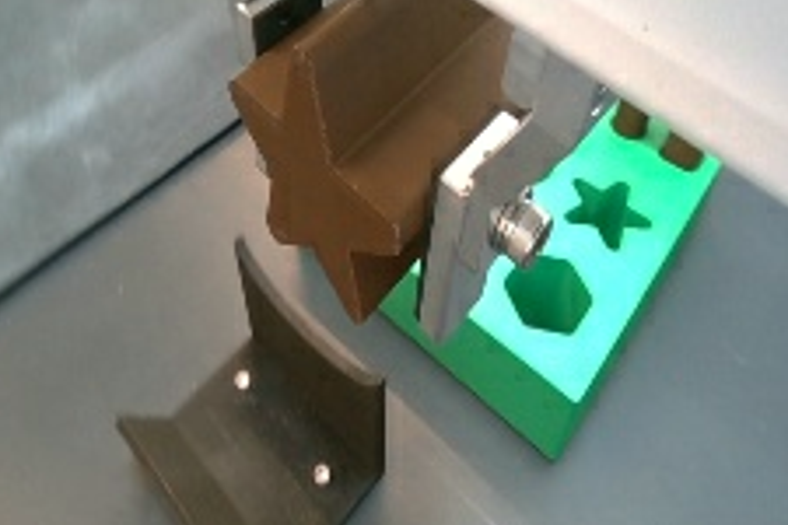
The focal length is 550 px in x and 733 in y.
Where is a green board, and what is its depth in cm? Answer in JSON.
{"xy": [537, 348], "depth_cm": 31.3}
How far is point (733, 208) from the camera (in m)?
0.431
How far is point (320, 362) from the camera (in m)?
0.315
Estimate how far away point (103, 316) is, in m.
0.409
